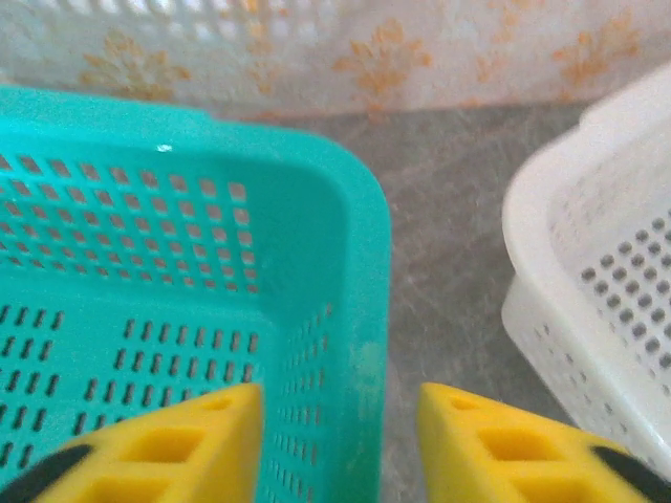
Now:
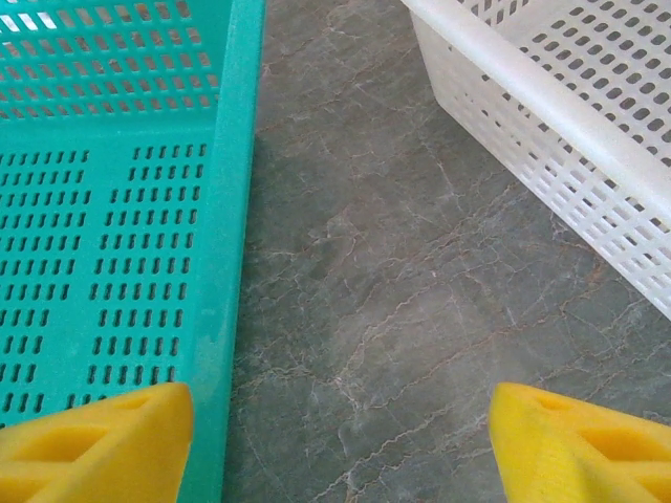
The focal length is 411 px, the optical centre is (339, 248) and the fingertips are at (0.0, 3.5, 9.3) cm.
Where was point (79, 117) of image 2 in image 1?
[57, 273]
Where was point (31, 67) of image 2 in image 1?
[9, 225]
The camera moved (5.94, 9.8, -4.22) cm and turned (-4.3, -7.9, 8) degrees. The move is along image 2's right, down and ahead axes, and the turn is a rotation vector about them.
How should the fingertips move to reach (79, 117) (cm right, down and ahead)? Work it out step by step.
Match in image 1: (57, 273)
Lens distortion: small
With the camera's turn undone = (57, 273) rotated by (4.3, 7.9, -8) degrees = (138, 273)
Shift in y = 273 - 117 = 156 px
Pixels from centre = 273 - 248 = 25 px
Depth = (focal length * move down - pixels from centre * move ahead) / shift = (411 * 9.8 - 25 * (-4.22)) / 156 = (4027.8 - (-105.5)) / 156 = 4133.3 / 156 = 26.5 cm
Right of the camera ≈ -17.0 cm
Down from the camera ≈ -8.5 cm
Offset = (right, down, depth) - fingertips = (-17.0, -8.5, 26.5) - (0.0, 3.5, 9.3) = (-17.0, -12.0, 17.2) cm
Would closing now pinch that exact spot? no
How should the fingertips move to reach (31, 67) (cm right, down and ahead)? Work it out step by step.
Match in image 1: (9, 225)
Lens distortion: small
With the camera's turn undone = (9, 225) rotated by (4.3, 7.9, -8) degrees = (91, 236)
Shift in y = 236 - 67 = 169 px
Pixels from centre = 236 - 248 = -12 px
Depth = (focal length * move down - pixels from centre * move ahead) / shift = (411 * 9.8 - (-12) * (-4.22)) / 169 = (4027.8 - 50.64) / 169 = 3977.16 / 169 = 23.5 cm
Right of the camera ≈ -17.8 cm
Down from the camera ≈ -10.5 cm
Offset = (right, down, depth) - fingertips = (-17.8, -10.5, 23.5) - (0.0, 3.5, 9.3) = (-17.8, -14.0, 14.2) cm
Would closing now pinch that exact spot? no
